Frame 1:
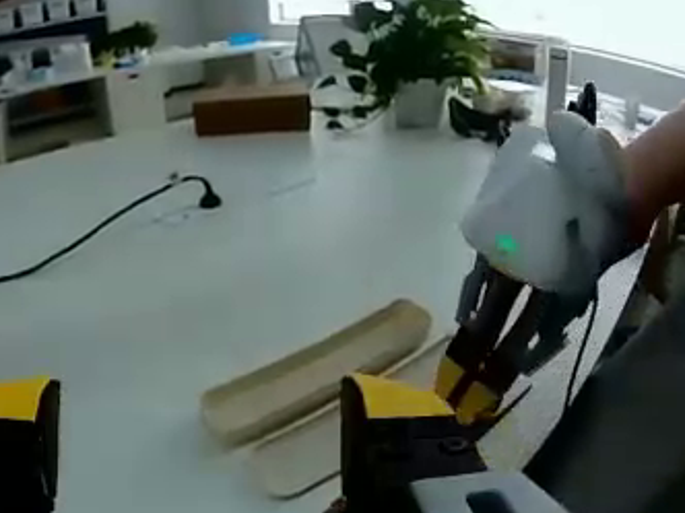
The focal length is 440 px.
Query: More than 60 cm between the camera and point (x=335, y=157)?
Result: Yep.
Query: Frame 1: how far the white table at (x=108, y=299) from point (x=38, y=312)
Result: 9.2 cm.
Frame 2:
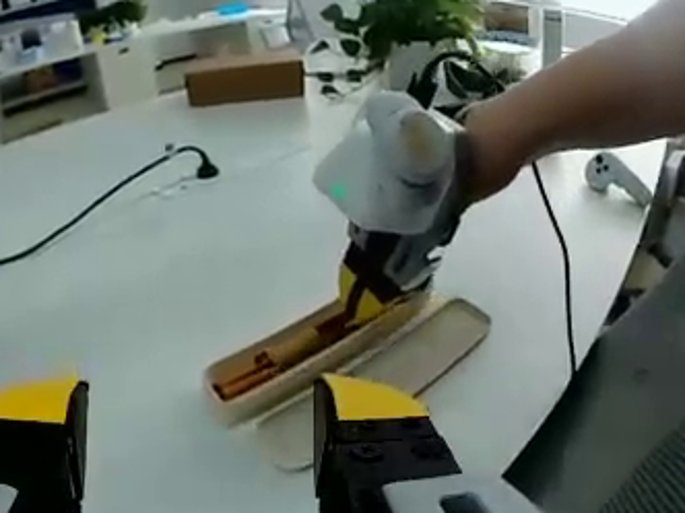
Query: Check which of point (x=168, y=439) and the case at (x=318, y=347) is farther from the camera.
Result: The case at (x=318, y=347).
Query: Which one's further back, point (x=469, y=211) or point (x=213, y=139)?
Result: Point (x=213, y=139).
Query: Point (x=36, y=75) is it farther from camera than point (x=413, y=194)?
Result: Yep.
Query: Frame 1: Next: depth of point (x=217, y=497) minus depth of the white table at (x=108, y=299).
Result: -18.7 cm.
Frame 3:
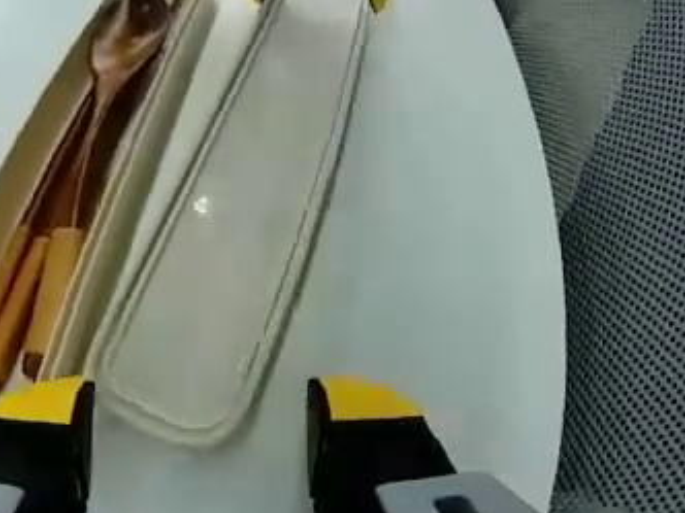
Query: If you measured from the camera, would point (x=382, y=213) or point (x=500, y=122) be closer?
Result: Point (x=382, y=213).
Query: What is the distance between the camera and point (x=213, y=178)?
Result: 16.1 cm.
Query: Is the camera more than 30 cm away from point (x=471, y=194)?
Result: Nope.
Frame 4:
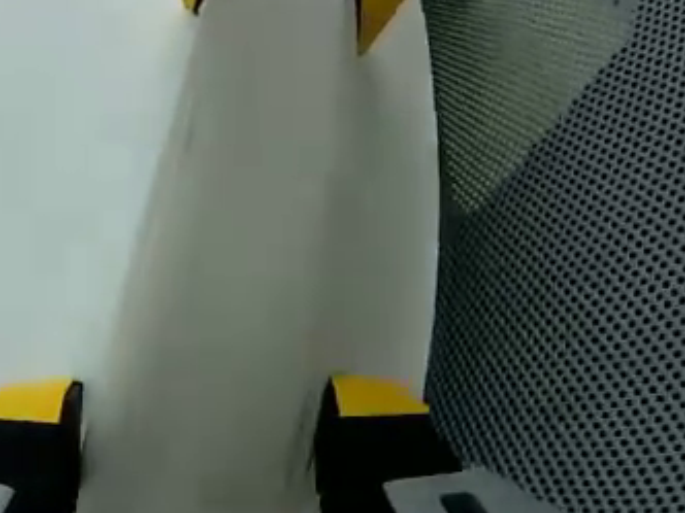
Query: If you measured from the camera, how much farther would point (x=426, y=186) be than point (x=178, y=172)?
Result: 6.0 cm.
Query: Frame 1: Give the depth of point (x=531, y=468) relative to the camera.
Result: 31.0 cm.
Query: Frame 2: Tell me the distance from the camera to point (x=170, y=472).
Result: 28.5 cm.
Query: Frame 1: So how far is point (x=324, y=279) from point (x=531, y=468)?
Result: 33.2 cm.
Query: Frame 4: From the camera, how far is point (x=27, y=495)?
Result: 5.1 cm.
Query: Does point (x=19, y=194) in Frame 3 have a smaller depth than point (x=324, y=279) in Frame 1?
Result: Yep.
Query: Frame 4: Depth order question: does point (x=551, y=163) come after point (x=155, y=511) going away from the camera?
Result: Yep.
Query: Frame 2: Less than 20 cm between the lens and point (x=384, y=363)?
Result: Nope.
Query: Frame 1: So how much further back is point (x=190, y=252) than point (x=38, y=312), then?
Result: 14.4 cm.
